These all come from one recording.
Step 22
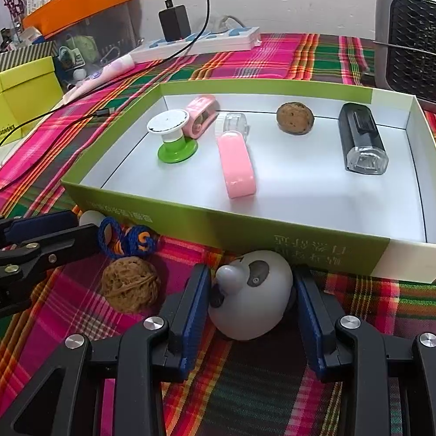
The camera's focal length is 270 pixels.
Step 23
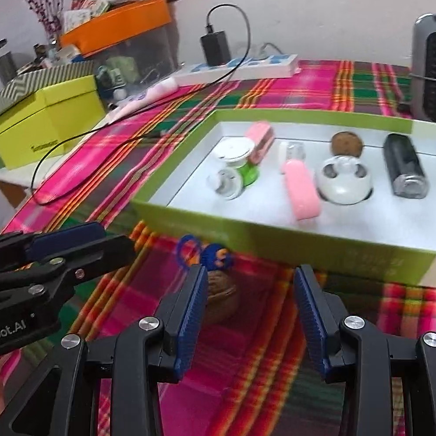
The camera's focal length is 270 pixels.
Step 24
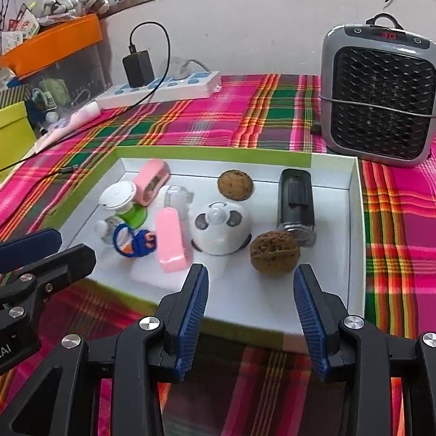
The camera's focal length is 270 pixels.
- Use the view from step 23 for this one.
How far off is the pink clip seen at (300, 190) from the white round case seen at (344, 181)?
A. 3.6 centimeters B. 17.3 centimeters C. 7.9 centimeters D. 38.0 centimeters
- A.
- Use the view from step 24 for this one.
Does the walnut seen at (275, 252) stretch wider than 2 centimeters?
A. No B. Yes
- B.
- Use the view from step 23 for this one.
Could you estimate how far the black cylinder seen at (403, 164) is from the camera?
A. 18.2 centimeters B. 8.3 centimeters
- A.
